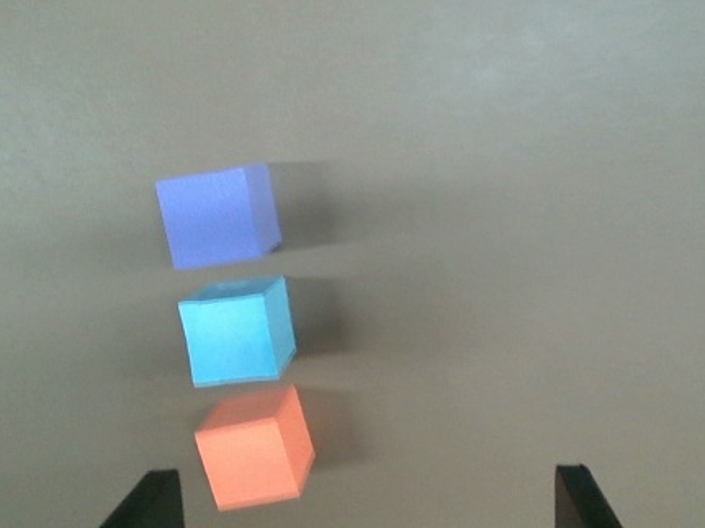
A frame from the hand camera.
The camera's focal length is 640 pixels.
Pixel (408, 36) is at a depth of 44 cm.
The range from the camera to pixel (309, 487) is 53 cm.
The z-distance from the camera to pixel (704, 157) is 43 cm.
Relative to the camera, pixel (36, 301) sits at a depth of 52 cm.
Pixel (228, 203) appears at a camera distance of 42 cm.
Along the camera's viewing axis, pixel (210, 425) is 47 cm out.
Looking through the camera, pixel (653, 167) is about 43 cm away.
